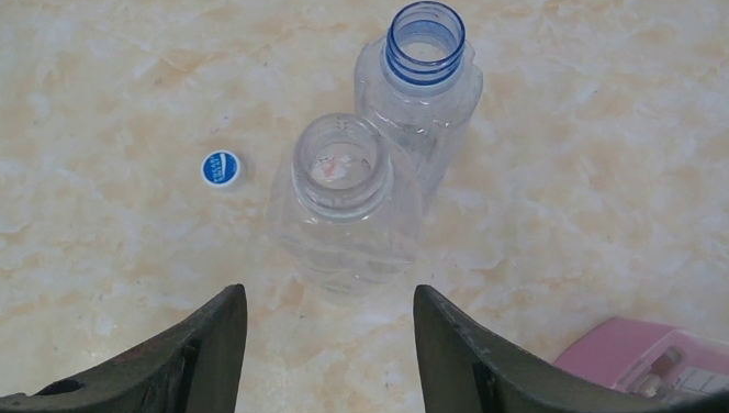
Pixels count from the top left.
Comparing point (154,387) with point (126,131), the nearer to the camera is point (154,387).
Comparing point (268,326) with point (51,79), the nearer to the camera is point (268,326).
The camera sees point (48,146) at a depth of 14.2 inches.
